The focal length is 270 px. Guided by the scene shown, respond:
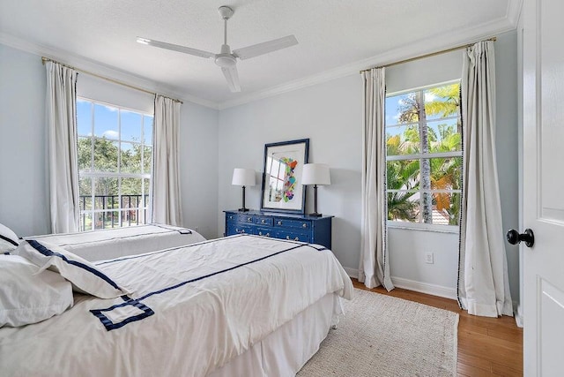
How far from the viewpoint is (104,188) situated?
3.77 metres

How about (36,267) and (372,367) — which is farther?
(372,367)

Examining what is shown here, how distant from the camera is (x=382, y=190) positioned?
3.21m

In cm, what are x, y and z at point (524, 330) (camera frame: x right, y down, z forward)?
(96, 56, 108)

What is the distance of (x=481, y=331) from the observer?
2.25 meters

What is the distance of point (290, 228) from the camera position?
3508 mm

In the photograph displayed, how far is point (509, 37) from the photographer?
8.50 feet

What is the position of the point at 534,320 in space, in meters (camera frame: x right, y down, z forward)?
(0.91, 0.47, 0.99)

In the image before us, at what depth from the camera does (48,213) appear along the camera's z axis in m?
3.14

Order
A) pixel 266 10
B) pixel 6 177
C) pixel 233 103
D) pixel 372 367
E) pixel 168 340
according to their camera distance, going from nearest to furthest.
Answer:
pixel 168 340
pixel 372 367
pixel 266 10
pixel 6 177
pixel 233 103

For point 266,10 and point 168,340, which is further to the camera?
point 266,10

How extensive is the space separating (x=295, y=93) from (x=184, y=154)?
210 cm

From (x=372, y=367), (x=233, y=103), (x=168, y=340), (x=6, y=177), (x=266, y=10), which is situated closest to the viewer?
(x=168, y=340)

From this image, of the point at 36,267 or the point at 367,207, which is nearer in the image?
the point at 36,267

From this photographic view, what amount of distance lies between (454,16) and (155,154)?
4.01 m

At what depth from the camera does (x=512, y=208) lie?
2.58 meters

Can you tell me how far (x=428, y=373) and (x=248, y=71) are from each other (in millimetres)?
3654

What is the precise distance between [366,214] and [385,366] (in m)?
1.78

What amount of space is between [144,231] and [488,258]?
3.49m

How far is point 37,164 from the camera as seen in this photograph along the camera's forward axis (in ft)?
10.1

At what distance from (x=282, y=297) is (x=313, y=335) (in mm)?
541

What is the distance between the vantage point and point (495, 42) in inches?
104

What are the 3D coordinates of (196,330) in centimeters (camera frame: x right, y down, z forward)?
(-35, 57, 110)
